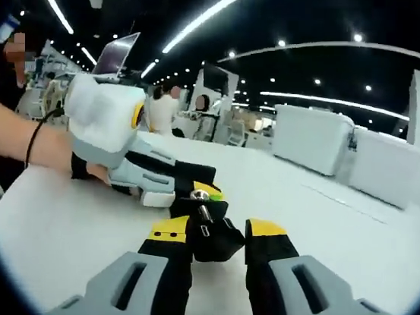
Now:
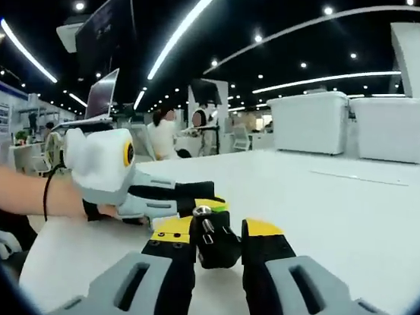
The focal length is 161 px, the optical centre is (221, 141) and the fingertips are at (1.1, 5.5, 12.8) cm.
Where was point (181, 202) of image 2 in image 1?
[180, 181]
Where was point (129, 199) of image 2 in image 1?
[124, 164]
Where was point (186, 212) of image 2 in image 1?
[183, 193]
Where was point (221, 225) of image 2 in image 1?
[219, 215]
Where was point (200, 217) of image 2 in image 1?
[196, 202]
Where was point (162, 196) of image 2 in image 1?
[160, 171]
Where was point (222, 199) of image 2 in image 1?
[219, 188]
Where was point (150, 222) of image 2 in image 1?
[141, 195]
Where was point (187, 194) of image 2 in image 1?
[187, 174]
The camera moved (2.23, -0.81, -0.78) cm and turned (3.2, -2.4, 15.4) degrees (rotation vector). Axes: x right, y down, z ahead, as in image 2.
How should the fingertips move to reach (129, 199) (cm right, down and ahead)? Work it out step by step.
Same point in image 1: (124, 164)
Lens distortion: too large to triangulate
Depth by eye: about 13.8 cm
Right of the camera: about -9.5 cm
Down from the camera: about 5.9 cm
Offset = (right, down, depth) - fingertips = (-9.5, 5.9, 13.8) - (1.1, 5.5, 12.8) = (-10.6, 0.4, 1.0) cm
Between the fingers? no
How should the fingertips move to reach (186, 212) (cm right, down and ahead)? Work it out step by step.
Same point in image 1: (183, 193)
Lens distortion: too large to triangulate
Depth by eye: about 15.4 cm
Right of the camera: about -3.7 cm
Down from the camera: about 7.4 cm
Offset = (right, down, depth) - fingertips = (-3.7, 7.4, 15.4) - (1.1, 5.5, 12.8) = (-4.8, 1.9, 2.6) cm
Between the fingers? no
